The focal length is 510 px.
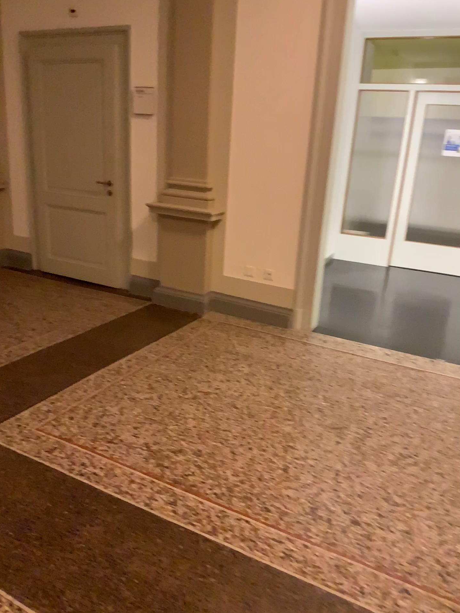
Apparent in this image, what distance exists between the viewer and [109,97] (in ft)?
14.6

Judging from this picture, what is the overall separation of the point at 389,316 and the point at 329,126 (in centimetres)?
173

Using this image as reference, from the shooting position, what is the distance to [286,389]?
125 inches

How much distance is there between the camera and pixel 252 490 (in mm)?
2227

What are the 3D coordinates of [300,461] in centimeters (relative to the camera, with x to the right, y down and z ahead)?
(34, 74, 245)

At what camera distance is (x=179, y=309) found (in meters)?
4.43

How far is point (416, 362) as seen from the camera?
367 centimetres

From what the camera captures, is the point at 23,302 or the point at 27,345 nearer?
the point at 27,345

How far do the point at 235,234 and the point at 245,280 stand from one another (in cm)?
39

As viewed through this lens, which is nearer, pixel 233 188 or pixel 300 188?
pixel 300 188

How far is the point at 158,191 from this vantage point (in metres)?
4.36

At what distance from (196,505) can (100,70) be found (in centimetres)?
379

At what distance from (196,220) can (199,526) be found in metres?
2.72

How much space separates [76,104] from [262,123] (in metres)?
1.83

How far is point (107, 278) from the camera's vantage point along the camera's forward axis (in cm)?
491

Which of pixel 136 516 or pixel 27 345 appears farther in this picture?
pixel 27 345

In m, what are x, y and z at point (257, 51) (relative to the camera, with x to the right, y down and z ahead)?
(0.20, -1.88, 3.77)

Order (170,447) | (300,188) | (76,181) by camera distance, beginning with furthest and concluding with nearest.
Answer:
(76,181), (300,188), (170,447)

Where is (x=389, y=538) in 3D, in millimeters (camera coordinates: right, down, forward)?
(620, 901, 2003)

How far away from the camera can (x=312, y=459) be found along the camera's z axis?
2472mm

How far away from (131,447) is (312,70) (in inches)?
111

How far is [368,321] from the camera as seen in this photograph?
443cm

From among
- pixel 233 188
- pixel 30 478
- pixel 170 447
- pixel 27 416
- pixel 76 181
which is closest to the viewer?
pixel 30 478
